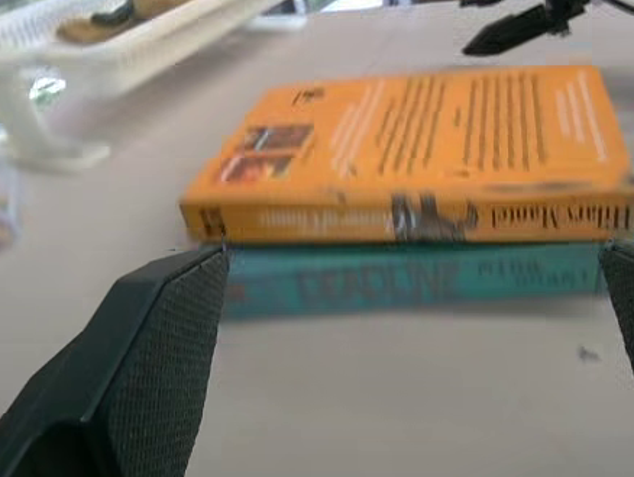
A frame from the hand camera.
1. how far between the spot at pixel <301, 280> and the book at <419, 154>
94 millimetres
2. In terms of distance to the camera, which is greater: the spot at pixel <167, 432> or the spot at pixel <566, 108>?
The spot at pixel <566, 108>
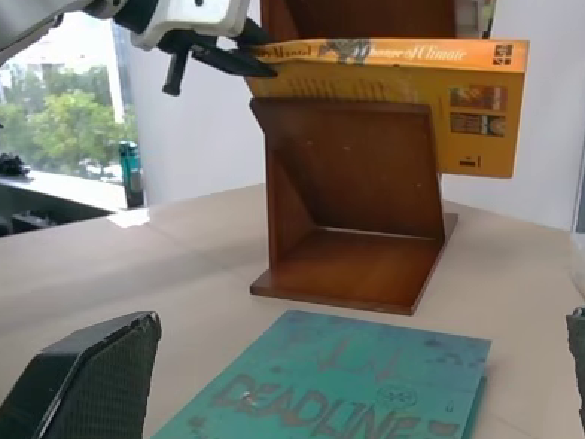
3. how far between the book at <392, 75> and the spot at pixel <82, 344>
414 millimetres
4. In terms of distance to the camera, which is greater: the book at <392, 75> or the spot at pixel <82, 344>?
The book at <392, 75>
